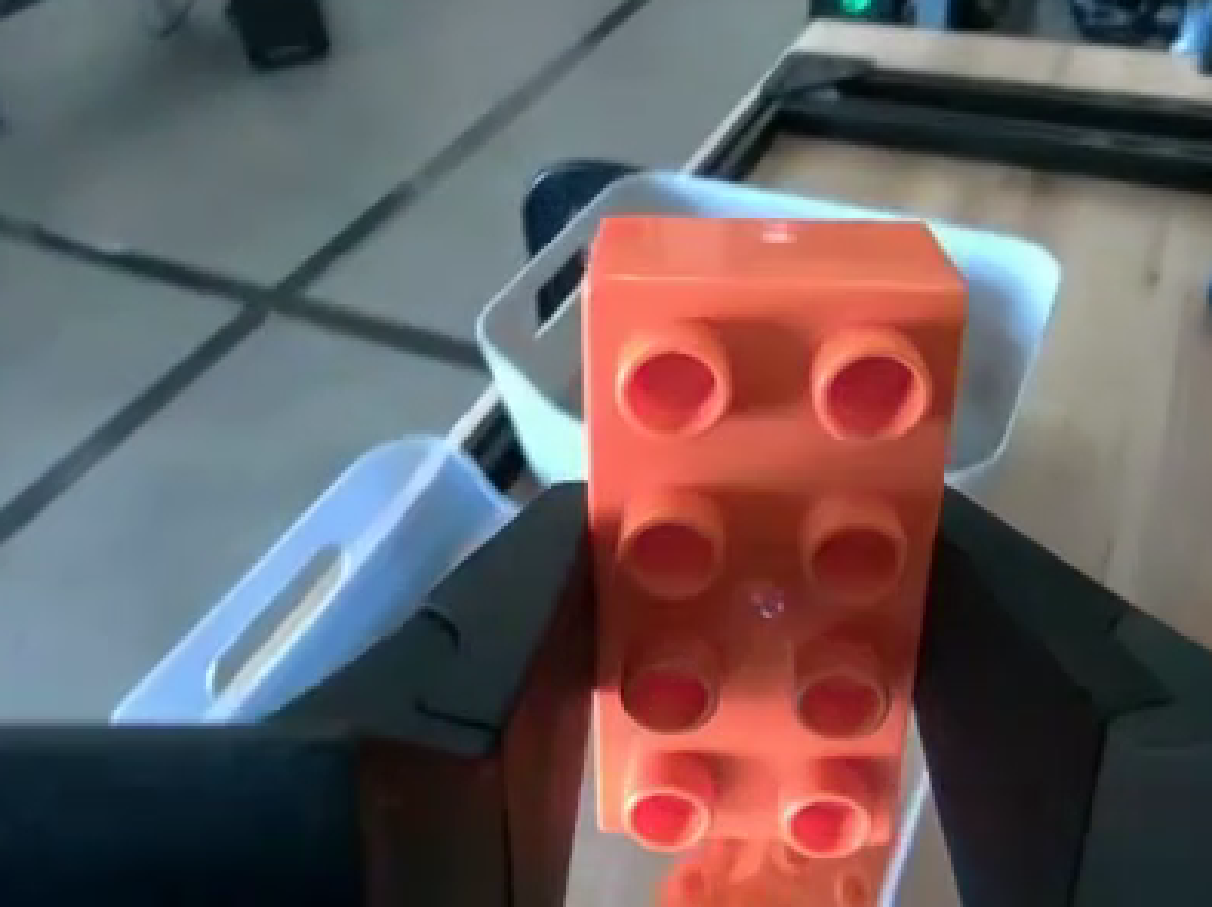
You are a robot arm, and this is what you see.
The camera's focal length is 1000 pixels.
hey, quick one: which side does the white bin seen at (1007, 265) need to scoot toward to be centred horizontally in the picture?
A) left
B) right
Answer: A
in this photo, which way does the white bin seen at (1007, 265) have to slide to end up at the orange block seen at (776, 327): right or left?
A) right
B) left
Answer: B
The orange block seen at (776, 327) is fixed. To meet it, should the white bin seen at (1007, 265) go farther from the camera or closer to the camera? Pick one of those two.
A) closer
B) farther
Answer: A
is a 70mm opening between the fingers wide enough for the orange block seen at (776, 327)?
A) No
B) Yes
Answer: B
